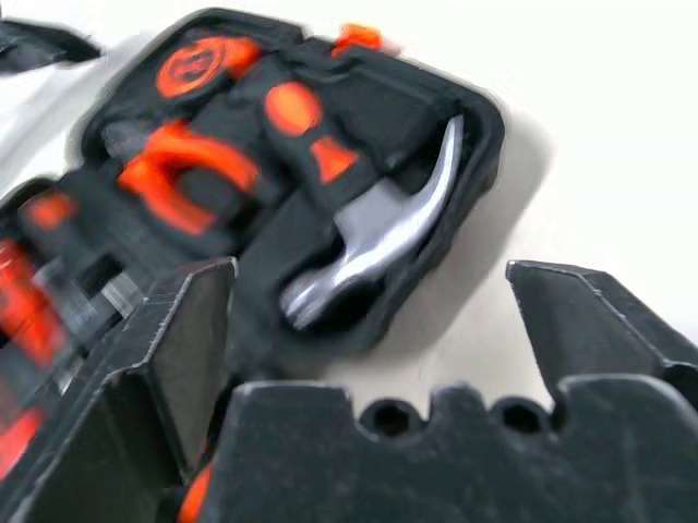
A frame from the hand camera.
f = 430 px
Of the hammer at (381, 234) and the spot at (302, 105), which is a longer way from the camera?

the spot at (302, 105)

